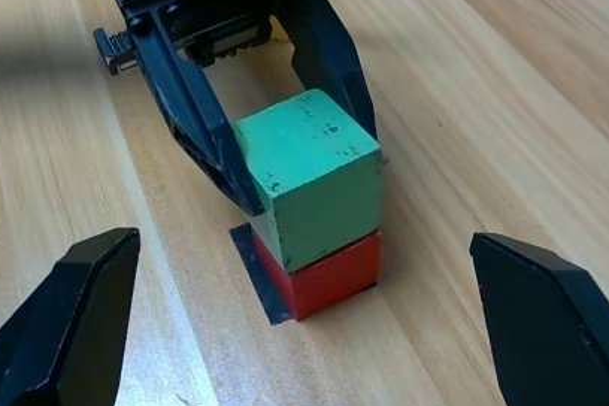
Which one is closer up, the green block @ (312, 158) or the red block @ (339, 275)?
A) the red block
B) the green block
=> B
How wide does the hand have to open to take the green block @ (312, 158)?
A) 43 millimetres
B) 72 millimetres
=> A
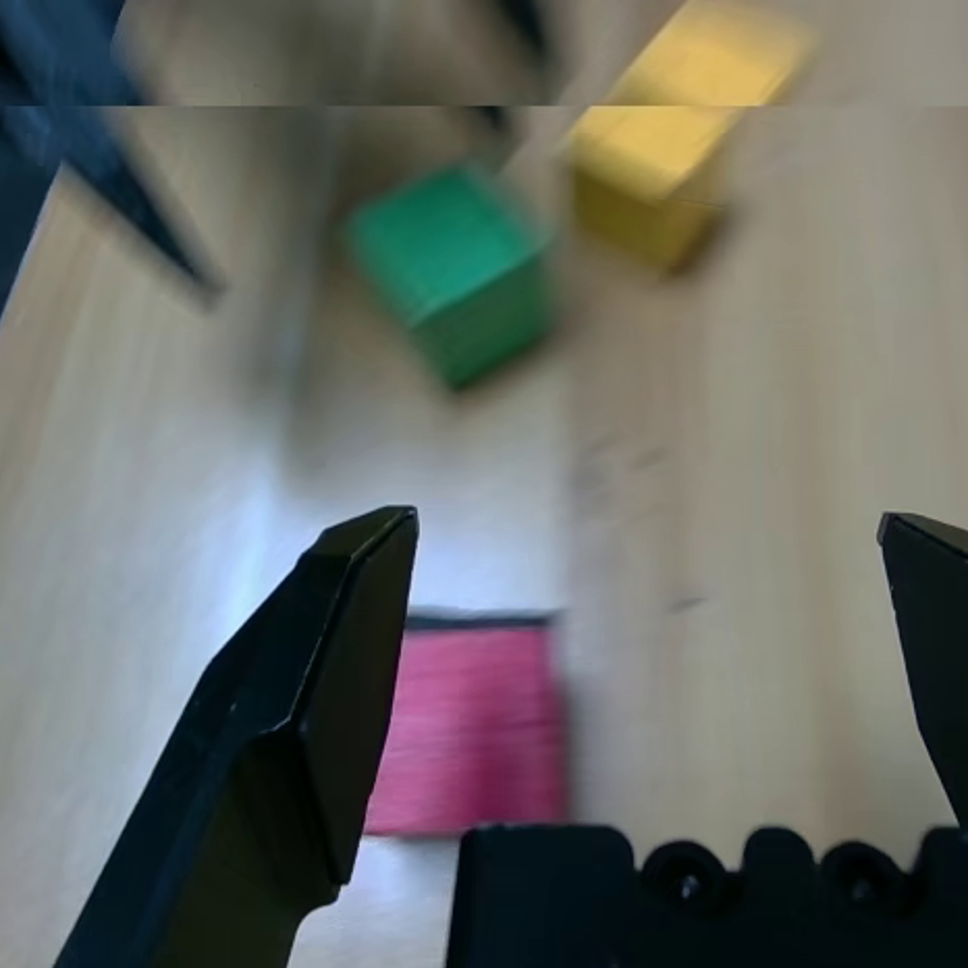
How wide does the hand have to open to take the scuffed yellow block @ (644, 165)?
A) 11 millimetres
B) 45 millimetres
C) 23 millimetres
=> B
